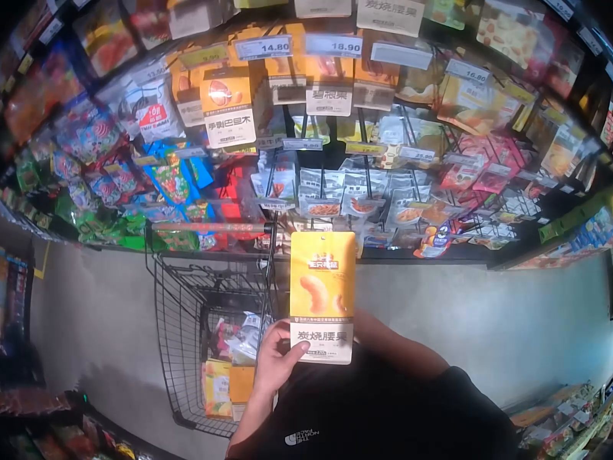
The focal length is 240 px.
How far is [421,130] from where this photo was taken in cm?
66.3

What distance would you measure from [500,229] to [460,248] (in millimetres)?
325

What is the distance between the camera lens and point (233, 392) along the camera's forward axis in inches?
26.86

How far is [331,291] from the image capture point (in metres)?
0.391

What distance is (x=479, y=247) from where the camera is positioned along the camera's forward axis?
4.191ft

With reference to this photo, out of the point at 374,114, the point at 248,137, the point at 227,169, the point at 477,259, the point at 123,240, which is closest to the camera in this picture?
the point at 248,137

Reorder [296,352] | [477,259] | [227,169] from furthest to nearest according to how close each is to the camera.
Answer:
1. [477,259]
2. [227,169]
3. [296,352]

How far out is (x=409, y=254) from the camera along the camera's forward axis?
1.326 m

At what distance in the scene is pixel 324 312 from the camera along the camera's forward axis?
38.6 centimetres

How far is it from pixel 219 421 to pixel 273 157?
107.5cm

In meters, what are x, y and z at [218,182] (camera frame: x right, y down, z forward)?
(-0.366, -0.200, 0.924)

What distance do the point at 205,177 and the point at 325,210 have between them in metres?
0.509

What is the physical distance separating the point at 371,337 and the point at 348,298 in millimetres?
107

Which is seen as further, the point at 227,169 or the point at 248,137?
the point at 227,169

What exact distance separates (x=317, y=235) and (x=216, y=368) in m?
0.737

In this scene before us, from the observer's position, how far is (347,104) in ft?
1.692

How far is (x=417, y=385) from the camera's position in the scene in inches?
12.54

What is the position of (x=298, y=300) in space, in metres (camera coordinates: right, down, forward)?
(-0.014, 0.120, 0.392)

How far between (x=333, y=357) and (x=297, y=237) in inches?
8.81

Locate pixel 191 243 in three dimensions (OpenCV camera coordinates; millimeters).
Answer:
(-694, 77, 1302)

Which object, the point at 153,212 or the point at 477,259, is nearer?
the point at 153,212

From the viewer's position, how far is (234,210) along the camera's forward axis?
94.4cm

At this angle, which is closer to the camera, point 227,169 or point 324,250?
point 324,250
